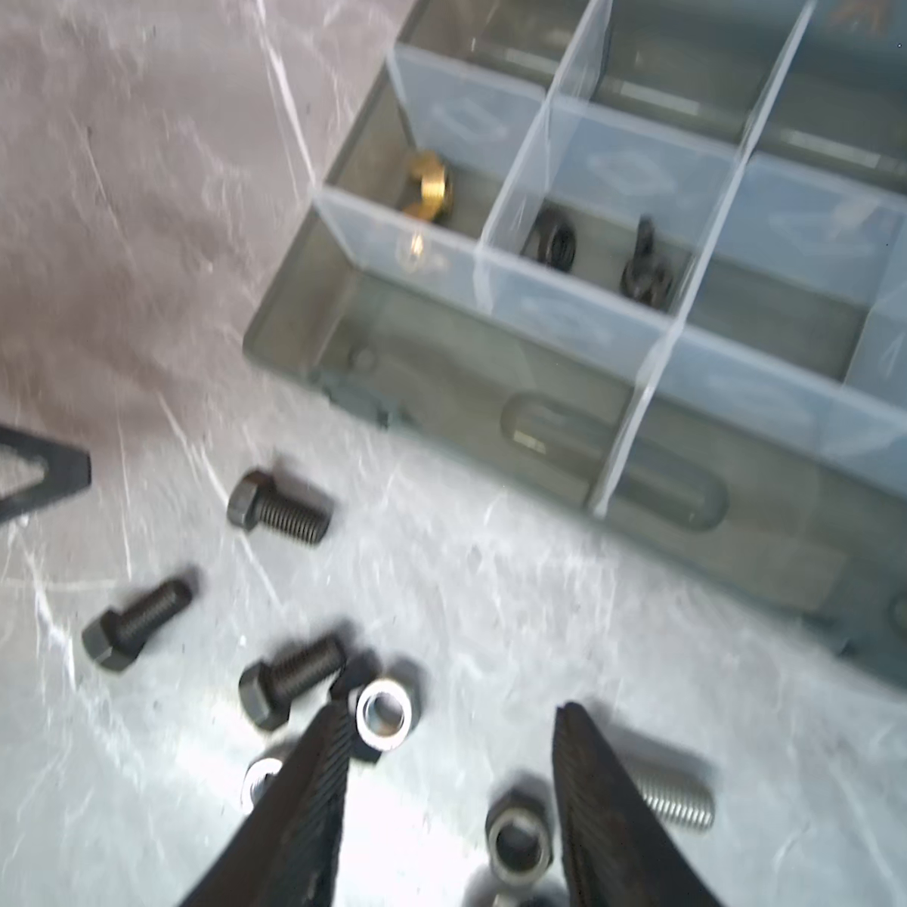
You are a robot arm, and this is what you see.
Q: Closer to the jaws, the screws or is it the brass nut? Format: JSON
A: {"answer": "screws"}
Q: How far in the gripper's pointing direction does the containers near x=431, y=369 lie beyond the fingertips in cm? Format: JSON
A: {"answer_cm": 16.3}
Q: Where does the containers lie vertically with respect to the gripper's line of approach, according to the wrist camera in cm? Format: JSON Positive means down.
A: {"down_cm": -0.8}
